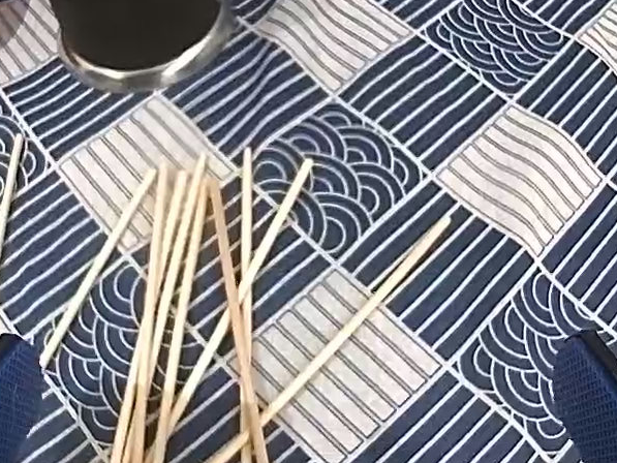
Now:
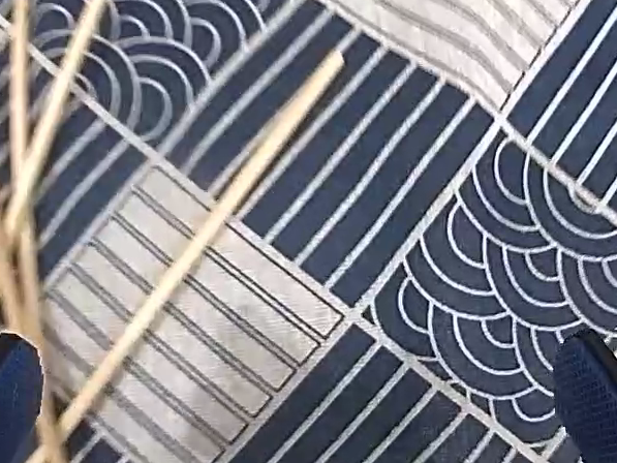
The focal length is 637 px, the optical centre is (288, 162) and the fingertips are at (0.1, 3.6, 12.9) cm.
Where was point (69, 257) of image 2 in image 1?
[274, 317]
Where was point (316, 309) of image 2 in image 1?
[426, 360]
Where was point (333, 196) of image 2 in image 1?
[440, 297]
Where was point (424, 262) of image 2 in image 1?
[490, 337]
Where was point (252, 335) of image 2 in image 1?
[387, 372]
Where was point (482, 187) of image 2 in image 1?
[525, 298]
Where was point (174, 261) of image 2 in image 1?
[343, 326]
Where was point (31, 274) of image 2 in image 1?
[249, 326]
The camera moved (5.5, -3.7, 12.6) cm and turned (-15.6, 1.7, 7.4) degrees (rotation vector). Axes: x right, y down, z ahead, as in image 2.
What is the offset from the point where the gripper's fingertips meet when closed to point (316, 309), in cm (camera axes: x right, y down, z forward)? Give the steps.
In image 1: (426, 360)
Lens distortion: too large to triangulate
Depth by eye ≈ 17.6 cm
Right of the camera = (x - centre x) × depth / focal length = (316 - 288) × 17.6 / 637 = 0.8 cm
Down from the camera = (y - centre y) × depth / focal length = (309 - 162) × 17.6 / 637 = 4.1 cm
Offset = (right, down, depth) - fingertips = (0.8, 4.1, 17.6) - (0.1, 3.6, 12.9) = (0.7, 0.5, 4.7) cm
Would the fingertips close on that exact spot? no
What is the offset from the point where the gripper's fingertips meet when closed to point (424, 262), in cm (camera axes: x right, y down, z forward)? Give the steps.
In image 1: (490, 337)
Lens distortion: too large to triangulate
Depth by eye ≈ 17.7 cm
Right of the camera ≈ 3.9 cm
Down from the camera ≈ 2.9 cm
Offset = (right, down, depth) - fingertips = (3.9, 2.9, 17.7) - (0.1, 3.6, 12.9) = (3.8, -0.7, 4.8) cm
Would the fingertips close on that exact spot? no
